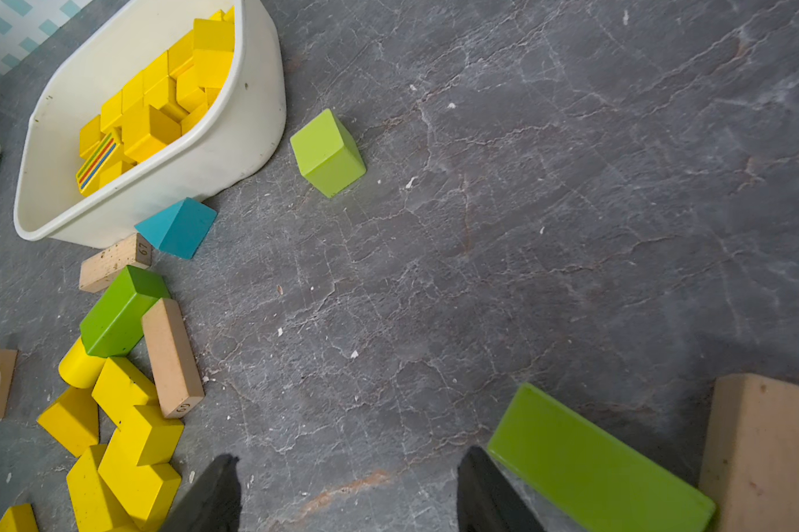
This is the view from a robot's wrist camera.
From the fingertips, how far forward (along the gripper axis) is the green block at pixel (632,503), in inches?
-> 0.6 inches
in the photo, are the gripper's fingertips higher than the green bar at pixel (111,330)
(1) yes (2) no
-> 2
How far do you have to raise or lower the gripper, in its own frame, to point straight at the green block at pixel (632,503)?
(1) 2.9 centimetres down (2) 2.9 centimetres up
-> 1
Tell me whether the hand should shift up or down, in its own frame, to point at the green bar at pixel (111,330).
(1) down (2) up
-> 1
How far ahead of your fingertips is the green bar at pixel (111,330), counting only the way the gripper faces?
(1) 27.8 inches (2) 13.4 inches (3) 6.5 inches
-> 3
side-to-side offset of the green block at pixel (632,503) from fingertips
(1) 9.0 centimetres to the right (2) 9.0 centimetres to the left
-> 1
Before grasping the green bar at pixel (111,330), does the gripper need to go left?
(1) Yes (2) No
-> 1
